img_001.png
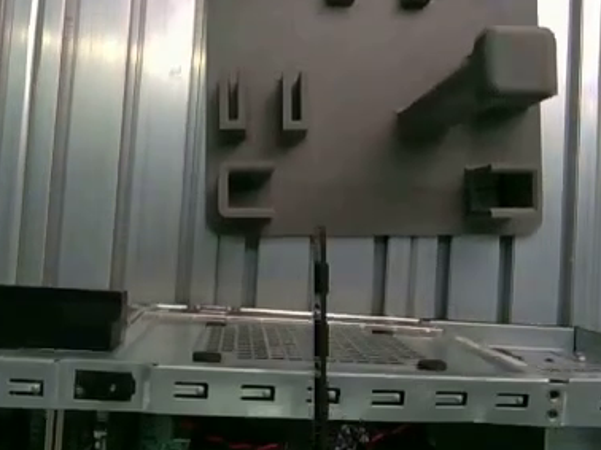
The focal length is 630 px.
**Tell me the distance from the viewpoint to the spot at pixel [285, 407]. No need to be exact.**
212 millimetres

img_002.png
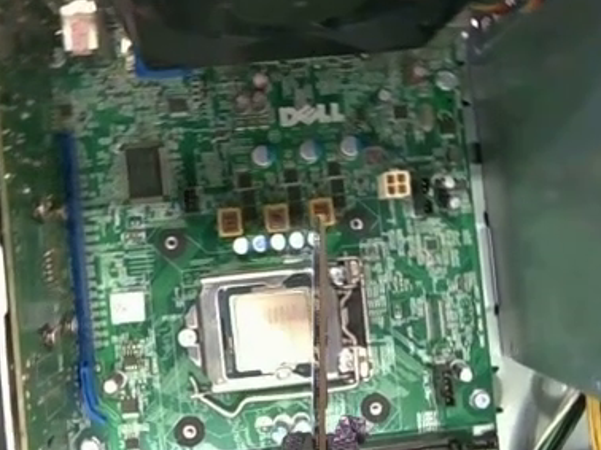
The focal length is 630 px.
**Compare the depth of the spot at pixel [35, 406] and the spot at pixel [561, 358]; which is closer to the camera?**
The spot at pixel [35, 406]

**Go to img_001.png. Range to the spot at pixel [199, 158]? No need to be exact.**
376 millimetres

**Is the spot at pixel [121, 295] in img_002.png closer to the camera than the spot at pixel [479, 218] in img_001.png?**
Yep

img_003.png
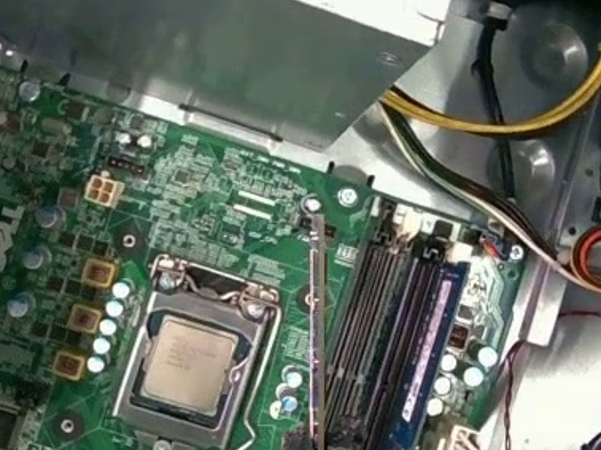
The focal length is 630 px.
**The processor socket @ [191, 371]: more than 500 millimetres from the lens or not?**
Nope

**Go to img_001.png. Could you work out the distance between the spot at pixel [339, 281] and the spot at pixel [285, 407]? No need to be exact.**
178 millimetres

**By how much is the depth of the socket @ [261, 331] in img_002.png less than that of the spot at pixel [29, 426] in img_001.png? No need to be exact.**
100 millimetres

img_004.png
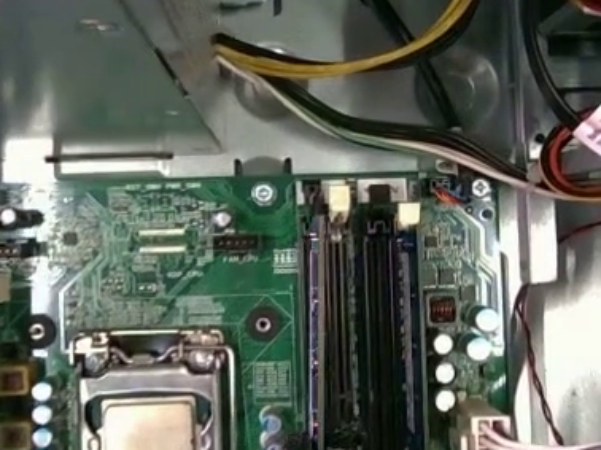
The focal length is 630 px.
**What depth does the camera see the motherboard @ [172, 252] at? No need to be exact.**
210 millimetres

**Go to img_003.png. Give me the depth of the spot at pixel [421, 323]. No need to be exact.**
245 millimetres

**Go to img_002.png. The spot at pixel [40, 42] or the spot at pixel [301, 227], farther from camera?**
The spot at pixel [301, 227]

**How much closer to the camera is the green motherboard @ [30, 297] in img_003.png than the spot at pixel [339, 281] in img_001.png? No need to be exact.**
145 millimetres

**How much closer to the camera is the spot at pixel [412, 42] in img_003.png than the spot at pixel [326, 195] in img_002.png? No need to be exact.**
145 millimetres

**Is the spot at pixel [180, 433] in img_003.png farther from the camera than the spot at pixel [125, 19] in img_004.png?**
Yep

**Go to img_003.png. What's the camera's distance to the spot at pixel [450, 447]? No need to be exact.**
234 millimetres

